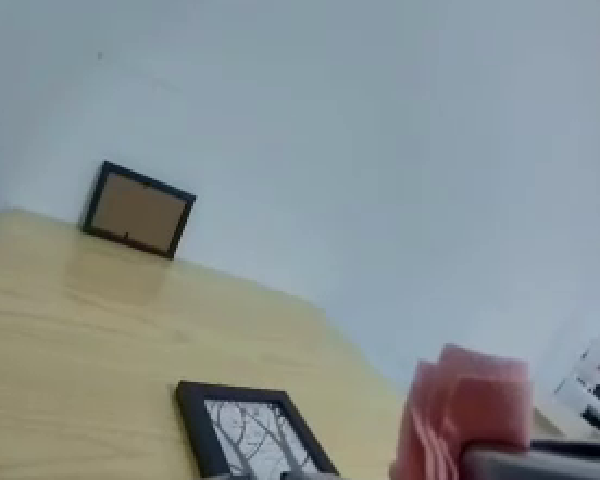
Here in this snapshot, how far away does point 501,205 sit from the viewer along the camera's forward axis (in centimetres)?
90.3

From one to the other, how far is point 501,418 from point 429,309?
85.1cm

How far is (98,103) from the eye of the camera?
1.355 feet

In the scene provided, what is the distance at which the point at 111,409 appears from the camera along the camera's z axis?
0.179m

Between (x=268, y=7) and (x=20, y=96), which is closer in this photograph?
(x=20, y=96)

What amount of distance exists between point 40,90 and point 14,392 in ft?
1.379

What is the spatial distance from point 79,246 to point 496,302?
1.231 m

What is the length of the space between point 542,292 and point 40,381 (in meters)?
1.636

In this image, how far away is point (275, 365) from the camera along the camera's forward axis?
1.173 ft

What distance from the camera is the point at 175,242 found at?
1.661 feet

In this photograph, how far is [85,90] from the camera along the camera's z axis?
399mm

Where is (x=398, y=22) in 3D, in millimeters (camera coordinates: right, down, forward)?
(191, -416, 587)

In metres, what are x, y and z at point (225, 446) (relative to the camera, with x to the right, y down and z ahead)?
(-0.049, 0.140, 0.190)

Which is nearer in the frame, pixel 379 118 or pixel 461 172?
pixel 379 118

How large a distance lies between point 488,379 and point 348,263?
0.590m

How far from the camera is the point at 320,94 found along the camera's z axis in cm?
56.6

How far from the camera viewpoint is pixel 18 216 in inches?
14.48

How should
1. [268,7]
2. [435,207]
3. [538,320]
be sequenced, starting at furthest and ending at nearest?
[538,320], [435,207], [268,7]

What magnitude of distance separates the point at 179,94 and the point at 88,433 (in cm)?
46.2

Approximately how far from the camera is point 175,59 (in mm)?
447

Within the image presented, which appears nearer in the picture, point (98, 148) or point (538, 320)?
point (98, 148)

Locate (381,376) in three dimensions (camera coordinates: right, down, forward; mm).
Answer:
(136, 216, 495)

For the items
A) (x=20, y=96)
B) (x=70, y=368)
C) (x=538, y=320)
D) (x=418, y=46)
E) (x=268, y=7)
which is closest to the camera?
(x=70, y=368)
